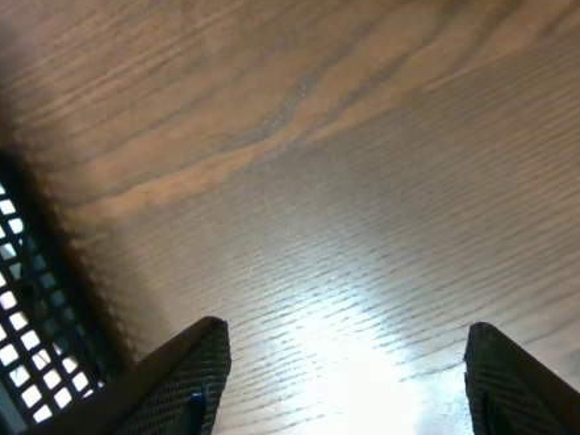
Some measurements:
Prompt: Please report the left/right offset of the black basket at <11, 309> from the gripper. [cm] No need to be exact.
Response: left by 18 cm

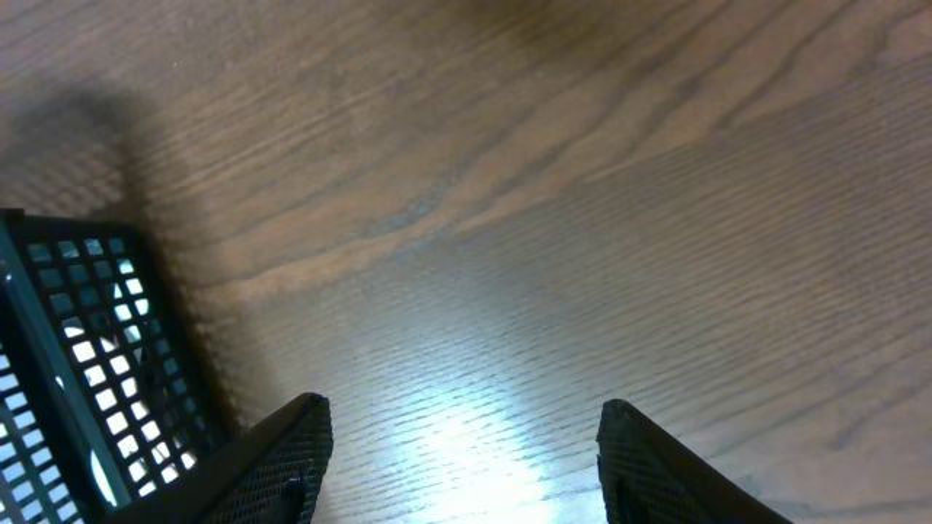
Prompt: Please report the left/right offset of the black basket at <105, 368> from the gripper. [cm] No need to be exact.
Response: left by 17 cm

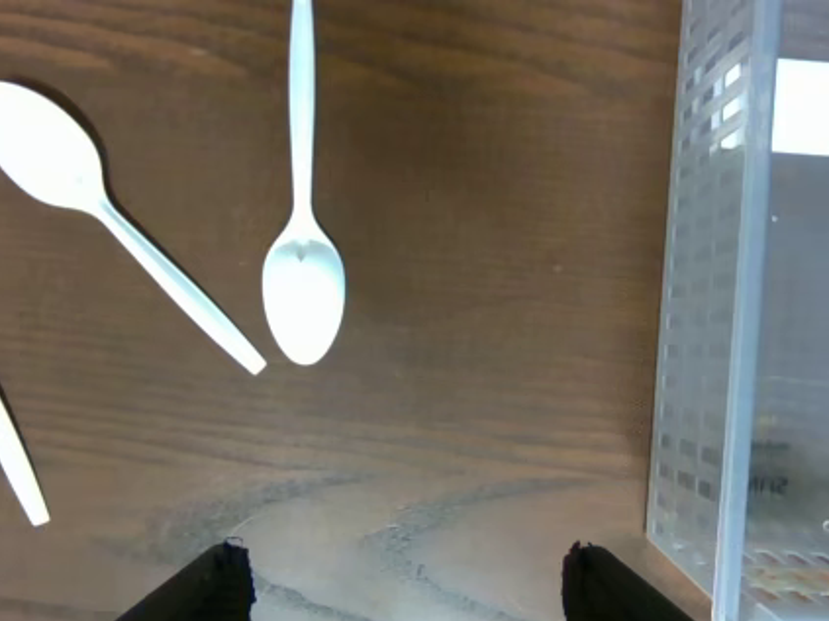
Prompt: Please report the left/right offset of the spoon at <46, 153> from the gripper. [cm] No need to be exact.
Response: left by 16 cm

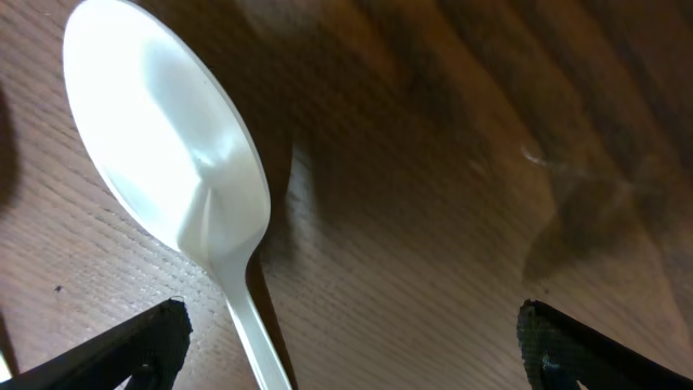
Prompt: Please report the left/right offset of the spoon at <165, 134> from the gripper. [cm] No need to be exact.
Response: left by 4 cm

